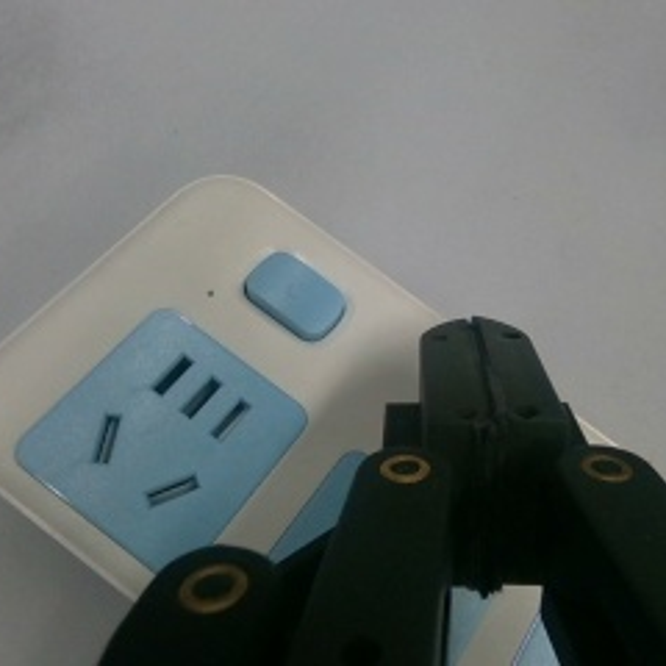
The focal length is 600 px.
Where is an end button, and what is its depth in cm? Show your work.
Position in the image: (292, 292)
Edge pixels: (257, 266), (335, 325)
Size in the image = sqrt((335 - 257)^2 + (325 - 266)^2) = 98 px
Real size ≈ 1.9 cm
Distance = focal length * real size / size in the image = 600 * 1.9 / 98 = 11.6 cm
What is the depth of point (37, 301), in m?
0.135
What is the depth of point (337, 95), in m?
0.173
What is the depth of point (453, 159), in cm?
17.3
